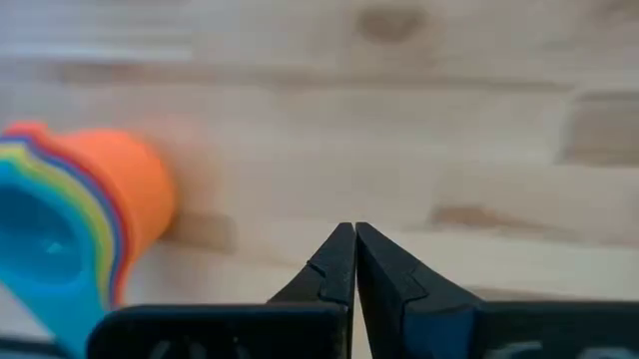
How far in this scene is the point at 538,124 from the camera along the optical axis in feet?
0.569

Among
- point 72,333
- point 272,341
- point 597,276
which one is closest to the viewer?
point 272,341

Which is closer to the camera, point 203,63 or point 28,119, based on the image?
point 203,63

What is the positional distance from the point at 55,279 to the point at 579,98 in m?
0.284

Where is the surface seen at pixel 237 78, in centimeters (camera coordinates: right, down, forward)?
(-5.0, -5.8, 18.2)

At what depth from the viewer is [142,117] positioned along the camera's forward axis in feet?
0.643

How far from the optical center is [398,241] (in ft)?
0.676

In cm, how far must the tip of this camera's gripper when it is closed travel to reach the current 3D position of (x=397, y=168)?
9.0

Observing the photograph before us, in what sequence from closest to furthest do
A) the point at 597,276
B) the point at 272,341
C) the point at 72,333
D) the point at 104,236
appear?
the point at 272,341, the point at 104,236, the point at 72,333, the point at 597,276

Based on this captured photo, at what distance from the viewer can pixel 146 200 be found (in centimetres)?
16.8

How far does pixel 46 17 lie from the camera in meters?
0.181

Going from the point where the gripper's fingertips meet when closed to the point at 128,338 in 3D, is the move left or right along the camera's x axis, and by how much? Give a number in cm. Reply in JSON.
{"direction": "left", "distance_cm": 3.2}

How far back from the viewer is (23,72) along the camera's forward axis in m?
0.194

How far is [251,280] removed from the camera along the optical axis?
0.751 feet

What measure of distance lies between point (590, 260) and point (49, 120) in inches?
13.74

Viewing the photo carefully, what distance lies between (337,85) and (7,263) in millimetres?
191

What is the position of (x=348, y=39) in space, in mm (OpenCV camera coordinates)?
(12, -74, 169)

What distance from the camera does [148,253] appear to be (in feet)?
0.757

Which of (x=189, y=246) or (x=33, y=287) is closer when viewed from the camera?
(x=33, y=287)

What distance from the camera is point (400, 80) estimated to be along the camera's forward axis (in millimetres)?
173

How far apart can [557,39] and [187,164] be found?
215 mm

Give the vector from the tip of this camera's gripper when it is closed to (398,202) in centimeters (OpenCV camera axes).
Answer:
(3.4, -0.5, 8.8)

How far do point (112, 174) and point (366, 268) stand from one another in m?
0.136

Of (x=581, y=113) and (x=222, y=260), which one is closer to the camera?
(x=581, y=113)

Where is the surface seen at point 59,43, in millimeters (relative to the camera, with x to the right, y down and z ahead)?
(-155, -80, 186)

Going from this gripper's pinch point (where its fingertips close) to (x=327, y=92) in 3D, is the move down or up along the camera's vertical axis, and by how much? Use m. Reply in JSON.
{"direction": "up", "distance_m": 0.068}

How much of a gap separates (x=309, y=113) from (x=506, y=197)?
12.5 centimetres
